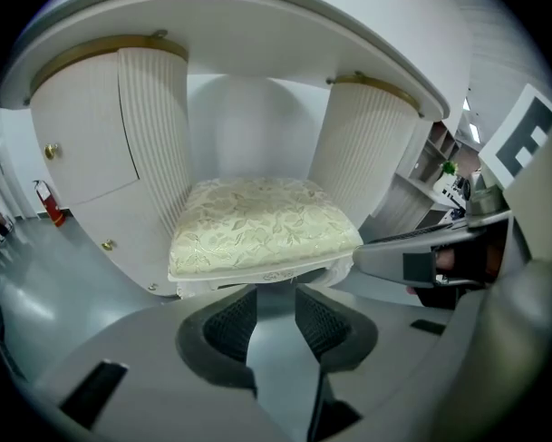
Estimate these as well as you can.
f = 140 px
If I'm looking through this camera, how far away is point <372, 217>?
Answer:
1188 mm
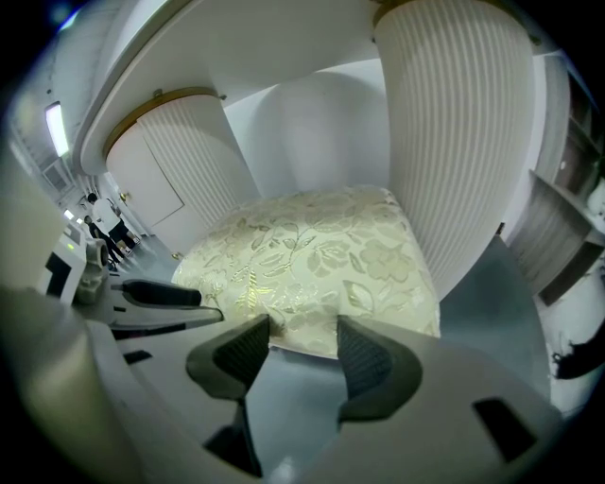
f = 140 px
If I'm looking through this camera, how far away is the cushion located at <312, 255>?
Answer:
135 mm
